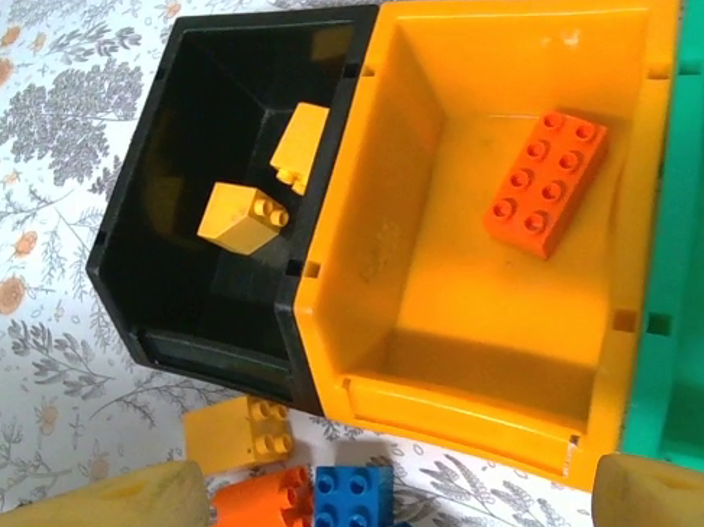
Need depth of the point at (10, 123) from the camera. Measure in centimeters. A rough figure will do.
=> roughly 49 cm
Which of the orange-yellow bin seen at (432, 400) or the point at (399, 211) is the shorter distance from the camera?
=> the orange-yellow bin seen at (432, 400)
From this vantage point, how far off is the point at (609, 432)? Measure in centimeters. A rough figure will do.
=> roughly 18 cm
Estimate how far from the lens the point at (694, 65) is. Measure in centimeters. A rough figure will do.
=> roughly 18 cm
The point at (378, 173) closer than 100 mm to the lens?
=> nope
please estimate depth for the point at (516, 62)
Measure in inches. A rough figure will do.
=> roughly 9 in
